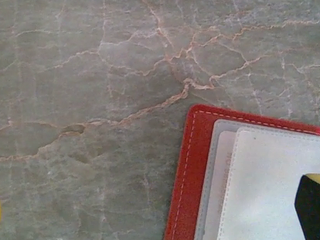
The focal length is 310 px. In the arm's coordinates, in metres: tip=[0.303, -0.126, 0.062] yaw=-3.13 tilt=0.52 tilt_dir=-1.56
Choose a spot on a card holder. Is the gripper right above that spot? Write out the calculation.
Card holder: at (186, 201)
Where the gripper would land: (148, 158)
Error right in the image: about 0.018 m
Error up in the image: about -0.020 m
Image right, in the arm's axes = (cos(yaw), sin(yaw)) = (cos(-3.13), sin(-3.13)) = (-1.000, -0.012)
Image up, in the arm's axes = (-sin(yaw), cos(yaw)) = (0.012, -1.000)
Move = error right * image right + error up * image up = 0.018 * (-1.000, -0.012) + (-0.020) * (0.012, -1.000) = (-0.018, 0.020) m
New position = tip + move = (0.303, -0.126) + (-0.018, 0.020) = (0.285, -0.106) m
Length of the move = sqrt((-0.018)^2 + 0.020^2) = 0.027 m
Lined up (within 0.02 m)? 0.027 >= 0.02, so no
